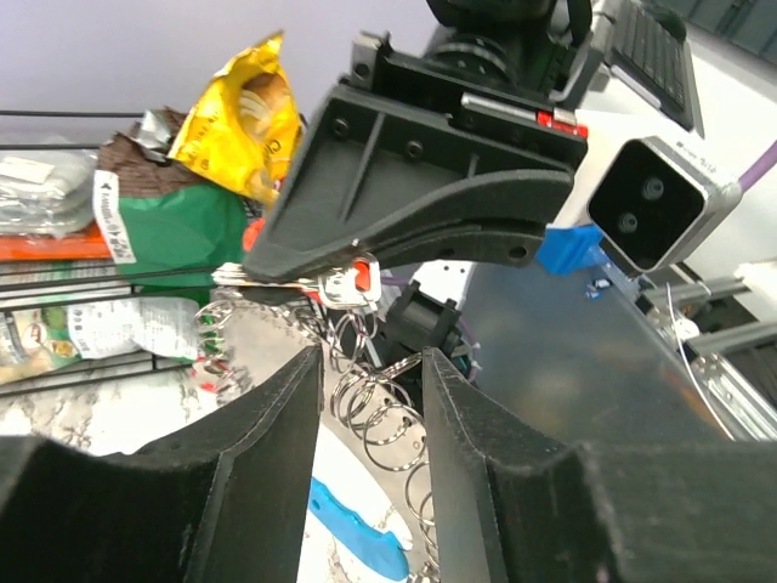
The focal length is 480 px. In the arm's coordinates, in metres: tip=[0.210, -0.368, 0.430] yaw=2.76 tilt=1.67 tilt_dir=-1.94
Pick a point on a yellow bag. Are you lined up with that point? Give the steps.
Yellow bag: at (238, 139)
Where the gripper would land if lowered straight down: below the picture
Error right in the picture ≈ -0.121 m
Error up in the picture ≈ 0.329 m
Picture right, in the arm's axes = (cos(yaw), sin(yaw)) = (cos(2.76), sin(2.76)) = (-0.928, 0.372)
Picture up, in the arm's axes = (-sin(yaw), cos(yaw)) = (-0.372, -0.928)
Move = error right · picture right + error up · picture up = -0.121 · (-0.928, 0.372) + 0.329 · (-0.372, -0.928) = (-0.010, -0.350) m
Goal = tip + move = (0.210, -0.368) + (-0.010, -0.350) = (0.200, -0.718) m
Distance to move = √((-0.010)² + (-0.350)²) = 0.350 m
Lined up (within 0.02 m)? 0.350 ≥ 0.02, so no
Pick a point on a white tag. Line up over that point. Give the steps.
White tag: at (106, 181)
Where the gripper would land if lowered straight down: below the picture
Error right in the picture ≈ -0.221 m
Error up in the picture ≈ 0.265 m
Picture right, in the arm's axes = (cos(yaw), sin(yaw)) = (cos(2.76), sin(2.76)) = (-0.928, 0.372)
Picture up, in the arm's axes = (-sin(yaw), cos(yaw)) = (-0.372, -0.928)
Move = error right · picture right + error up · picture up = -0.221 · (-0.928, 0.372) + 0.265 · (-0.372, -0.928) = (0.107, -0.328) m
Goal = tip + move = (0.210, -0.368) + (0.107, -0.328) = (0.317, -0.696) m
Distance to move = √(0.107² + (-0.328)²) = 0.345 m
Lined up to begin with (within 0.02 m)? 0.345 ≥ 0.02, so no
